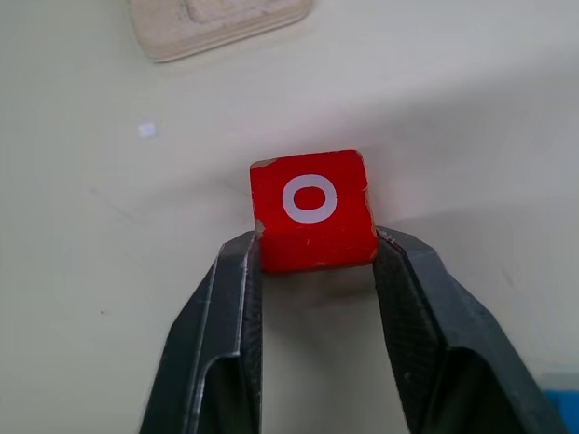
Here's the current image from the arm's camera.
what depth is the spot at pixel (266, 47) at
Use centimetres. 12.9 centimetres
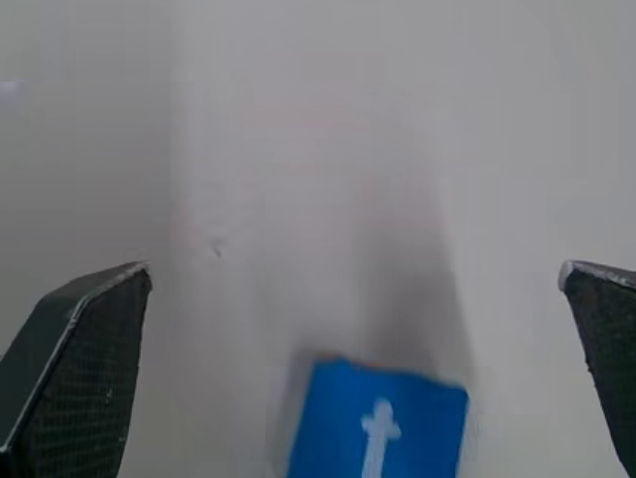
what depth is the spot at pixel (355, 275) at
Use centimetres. 13.2 centimetres
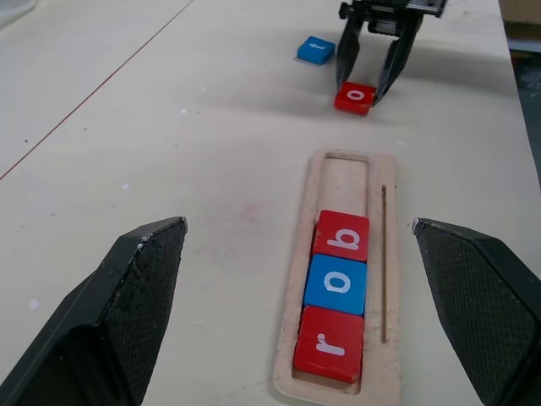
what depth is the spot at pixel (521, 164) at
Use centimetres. 23.7 centimetres
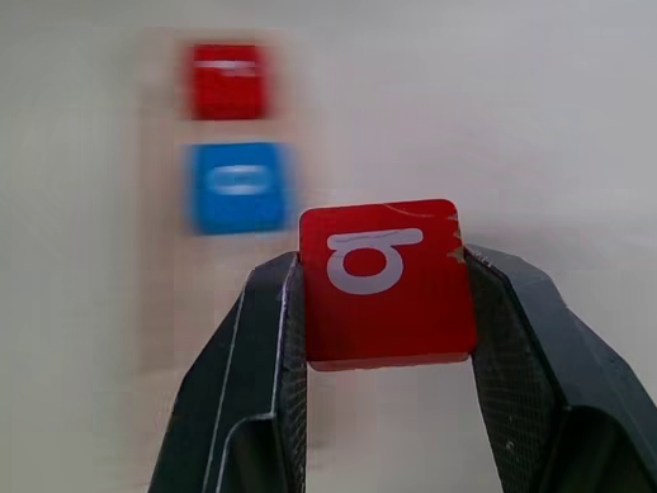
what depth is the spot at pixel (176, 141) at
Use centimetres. 17.9 centimetres
